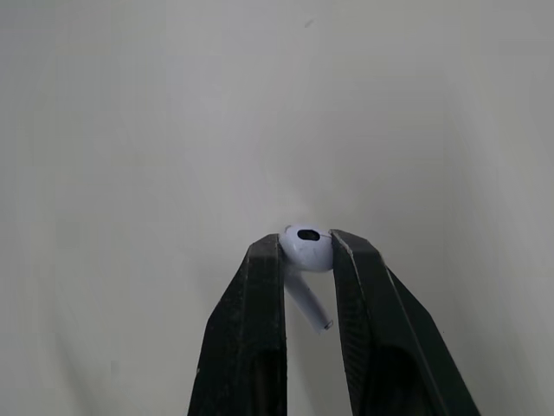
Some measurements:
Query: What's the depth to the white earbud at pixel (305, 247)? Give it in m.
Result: 0.091 m
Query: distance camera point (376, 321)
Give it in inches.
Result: 2.4 in
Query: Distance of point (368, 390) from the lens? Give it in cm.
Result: 6.5 cm
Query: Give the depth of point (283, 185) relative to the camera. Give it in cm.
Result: 12.3 cm
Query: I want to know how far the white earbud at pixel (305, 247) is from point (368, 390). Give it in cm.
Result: 3.8 cm
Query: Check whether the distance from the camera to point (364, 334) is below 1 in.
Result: Nope
